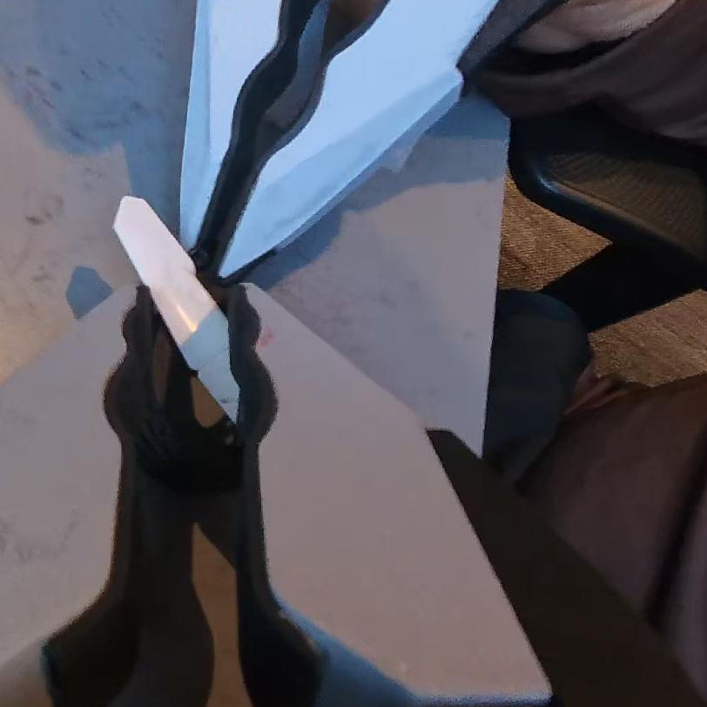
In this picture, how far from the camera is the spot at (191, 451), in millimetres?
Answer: 149 mm
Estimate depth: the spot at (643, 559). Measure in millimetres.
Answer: 283 mm
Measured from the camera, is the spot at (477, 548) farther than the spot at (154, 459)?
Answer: nope
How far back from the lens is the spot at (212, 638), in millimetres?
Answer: 147 mm
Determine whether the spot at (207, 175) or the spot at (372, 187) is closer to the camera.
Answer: the spot at (207, 175)
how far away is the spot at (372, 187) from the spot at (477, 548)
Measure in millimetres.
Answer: 167 mm
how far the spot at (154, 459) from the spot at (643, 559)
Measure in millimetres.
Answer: 204 mm
